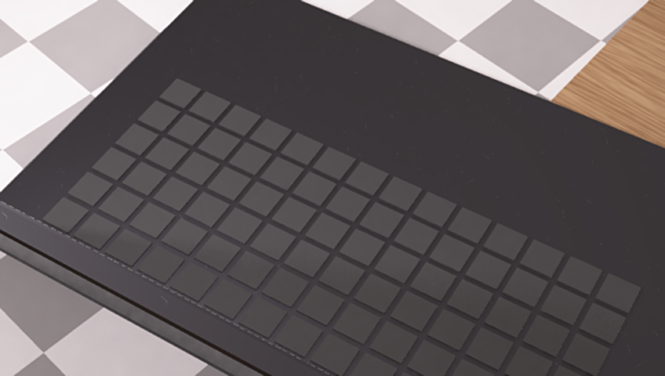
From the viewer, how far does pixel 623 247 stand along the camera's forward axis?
1.747ft

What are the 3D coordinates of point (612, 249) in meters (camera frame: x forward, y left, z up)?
(0.531, -0.133, -0.029)

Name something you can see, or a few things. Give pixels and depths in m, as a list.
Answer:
- laptop [347,208]: 0.545 m

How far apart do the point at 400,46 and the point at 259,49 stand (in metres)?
0.08

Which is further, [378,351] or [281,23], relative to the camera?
[281,23]

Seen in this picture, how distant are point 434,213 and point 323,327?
0.08 metres

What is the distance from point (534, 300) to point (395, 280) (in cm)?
6.4

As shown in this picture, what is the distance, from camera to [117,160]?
564 millimetres

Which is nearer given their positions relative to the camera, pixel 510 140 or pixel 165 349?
pixel 165 349

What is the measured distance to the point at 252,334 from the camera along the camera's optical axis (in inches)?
11.37

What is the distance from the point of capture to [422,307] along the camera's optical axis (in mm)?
510

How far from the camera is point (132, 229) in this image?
1.766 ft

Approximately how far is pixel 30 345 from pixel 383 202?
7.07 inches

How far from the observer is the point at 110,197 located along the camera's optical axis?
54.9 cm

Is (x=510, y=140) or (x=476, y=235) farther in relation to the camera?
(x=510, y=140)

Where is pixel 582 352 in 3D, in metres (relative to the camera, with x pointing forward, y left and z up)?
(0.495, -0.110, -0.073)

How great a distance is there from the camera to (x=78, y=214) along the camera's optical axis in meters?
0.54

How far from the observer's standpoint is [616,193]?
1.815 feet
